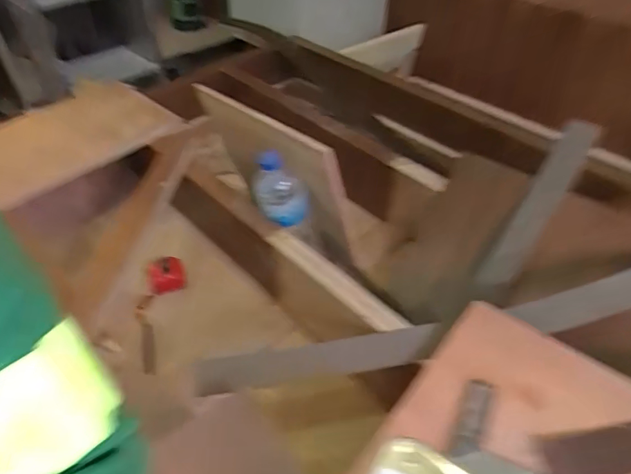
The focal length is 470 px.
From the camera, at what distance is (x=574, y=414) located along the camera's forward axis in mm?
497

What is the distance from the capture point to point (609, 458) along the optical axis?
46.4 cm

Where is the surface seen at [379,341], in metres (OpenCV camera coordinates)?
(0.080, 0.131, 0.586)

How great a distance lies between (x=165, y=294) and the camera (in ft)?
2.770

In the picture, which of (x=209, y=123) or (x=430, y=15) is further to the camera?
(x=430, y=15)

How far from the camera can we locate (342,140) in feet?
2.985

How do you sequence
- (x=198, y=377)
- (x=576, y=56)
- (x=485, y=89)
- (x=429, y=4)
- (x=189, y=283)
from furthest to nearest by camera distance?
(x=485, y=89), (x=576, y=56), (x=429, y=4), (x=189, y=283), (x=198, y=377)

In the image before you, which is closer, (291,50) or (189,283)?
(189,283)

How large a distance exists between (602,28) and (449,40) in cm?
41.6

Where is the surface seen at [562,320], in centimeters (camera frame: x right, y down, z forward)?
(31.3, 10.6, 59.1)

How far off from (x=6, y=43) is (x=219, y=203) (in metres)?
1.462

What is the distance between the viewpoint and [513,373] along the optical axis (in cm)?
52.6

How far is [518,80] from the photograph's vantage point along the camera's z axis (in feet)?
5.158

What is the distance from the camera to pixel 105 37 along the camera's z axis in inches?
70.58

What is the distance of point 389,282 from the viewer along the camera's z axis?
2.697ft

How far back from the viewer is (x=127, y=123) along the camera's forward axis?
3.052ft

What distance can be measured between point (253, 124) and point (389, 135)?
43.0 cm

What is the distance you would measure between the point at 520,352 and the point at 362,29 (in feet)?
4.150

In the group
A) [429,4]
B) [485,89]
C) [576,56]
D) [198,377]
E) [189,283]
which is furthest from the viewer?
[485,89]

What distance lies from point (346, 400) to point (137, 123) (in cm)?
64.7

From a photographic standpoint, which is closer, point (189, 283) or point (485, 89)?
point (189, 283)

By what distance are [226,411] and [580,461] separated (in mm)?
369

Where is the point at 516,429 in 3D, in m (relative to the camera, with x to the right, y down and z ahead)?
(0.209, 0.201, 0.487)
